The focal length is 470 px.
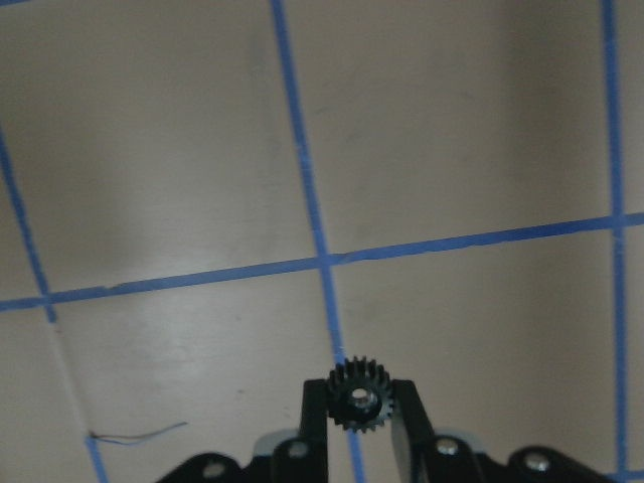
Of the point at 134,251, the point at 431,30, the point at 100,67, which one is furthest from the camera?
the point at 134,251

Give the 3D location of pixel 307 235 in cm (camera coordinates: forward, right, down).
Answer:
(38.1, -1.4, -0.5)

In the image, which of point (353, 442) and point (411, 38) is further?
point (353, 442)

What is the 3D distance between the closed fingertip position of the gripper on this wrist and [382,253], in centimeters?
22.7

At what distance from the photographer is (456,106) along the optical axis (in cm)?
34.9

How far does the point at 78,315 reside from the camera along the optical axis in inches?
16.29

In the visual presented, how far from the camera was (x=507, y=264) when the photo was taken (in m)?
0.374

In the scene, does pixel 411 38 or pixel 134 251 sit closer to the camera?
pixel 411 38

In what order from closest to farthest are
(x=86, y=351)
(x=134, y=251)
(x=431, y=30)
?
(x=431, y=30)
(x=134, y=251)
(x=86, y=351)

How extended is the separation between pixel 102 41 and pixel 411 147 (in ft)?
0.820

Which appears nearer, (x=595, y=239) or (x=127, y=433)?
(x=595, y=239)

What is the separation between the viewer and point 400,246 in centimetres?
37.7

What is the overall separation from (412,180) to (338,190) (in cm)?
5.8

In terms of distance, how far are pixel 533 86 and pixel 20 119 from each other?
15.76 inches

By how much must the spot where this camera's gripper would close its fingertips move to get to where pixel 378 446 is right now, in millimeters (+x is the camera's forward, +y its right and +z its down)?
(261, 38, 127)

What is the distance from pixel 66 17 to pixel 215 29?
0.116 m

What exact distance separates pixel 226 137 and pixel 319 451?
0.296 metres

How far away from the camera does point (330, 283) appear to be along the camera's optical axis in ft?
1.276

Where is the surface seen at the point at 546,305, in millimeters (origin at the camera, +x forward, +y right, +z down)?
(379, 181, 52)

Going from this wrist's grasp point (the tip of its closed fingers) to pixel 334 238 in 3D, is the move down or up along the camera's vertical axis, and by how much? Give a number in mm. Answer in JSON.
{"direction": "up", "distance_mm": 60}

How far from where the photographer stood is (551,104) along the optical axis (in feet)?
1.126

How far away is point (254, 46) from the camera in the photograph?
35.0cm

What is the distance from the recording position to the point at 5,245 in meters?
0.404

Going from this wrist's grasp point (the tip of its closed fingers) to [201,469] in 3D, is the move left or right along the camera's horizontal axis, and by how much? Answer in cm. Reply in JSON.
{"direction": "left", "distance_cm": 3.9}

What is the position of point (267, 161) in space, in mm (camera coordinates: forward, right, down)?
(369, -45, -63)

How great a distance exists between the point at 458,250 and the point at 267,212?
0.156 m

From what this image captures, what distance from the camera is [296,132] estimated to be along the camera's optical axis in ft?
1.188
